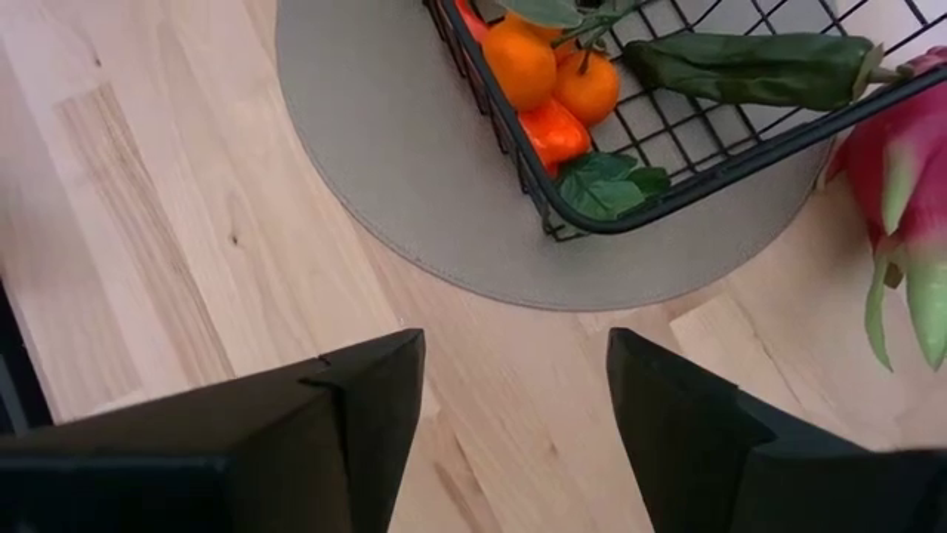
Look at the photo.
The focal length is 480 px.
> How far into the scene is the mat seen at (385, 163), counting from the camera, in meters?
Close to 0.30 m.
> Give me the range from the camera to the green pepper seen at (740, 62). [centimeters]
Depth: 27 cm.
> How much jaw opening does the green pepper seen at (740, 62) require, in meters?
Something like 0.04 m.
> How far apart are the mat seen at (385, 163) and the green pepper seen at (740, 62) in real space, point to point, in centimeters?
That's roughly 21 cm.
